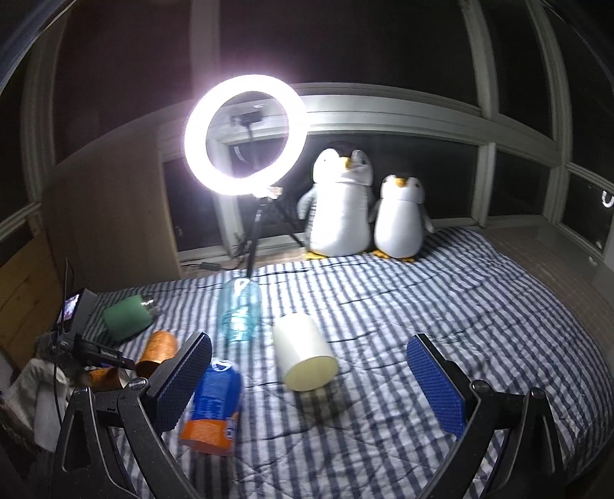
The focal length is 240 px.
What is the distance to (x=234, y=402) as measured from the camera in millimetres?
252

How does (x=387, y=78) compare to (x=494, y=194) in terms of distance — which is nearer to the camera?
(x=387, y=78)

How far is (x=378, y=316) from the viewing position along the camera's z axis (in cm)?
41.5

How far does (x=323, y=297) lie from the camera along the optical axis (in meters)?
0.48

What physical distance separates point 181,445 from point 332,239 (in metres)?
0.54

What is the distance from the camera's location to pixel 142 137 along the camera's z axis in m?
0.43

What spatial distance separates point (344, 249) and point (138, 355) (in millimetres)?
538

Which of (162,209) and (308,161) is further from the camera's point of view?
(308,161)

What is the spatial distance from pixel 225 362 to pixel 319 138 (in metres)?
0.58

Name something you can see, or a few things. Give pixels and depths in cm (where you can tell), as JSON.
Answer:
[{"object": "ring light", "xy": [244, 131]}, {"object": "white cup", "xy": [305, 355], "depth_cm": 27.6}]

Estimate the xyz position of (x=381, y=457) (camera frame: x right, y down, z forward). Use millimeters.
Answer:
(89, 231, 204)

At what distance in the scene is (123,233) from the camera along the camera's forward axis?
1.647 feet

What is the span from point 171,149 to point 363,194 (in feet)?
1.70

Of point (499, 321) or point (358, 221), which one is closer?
point (499, 321)

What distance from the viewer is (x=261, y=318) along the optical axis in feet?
1.44

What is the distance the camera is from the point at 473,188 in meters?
0.72

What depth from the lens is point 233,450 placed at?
20.3 cm

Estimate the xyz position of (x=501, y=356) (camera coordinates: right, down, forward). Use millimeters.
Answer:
(328, 153, 278)
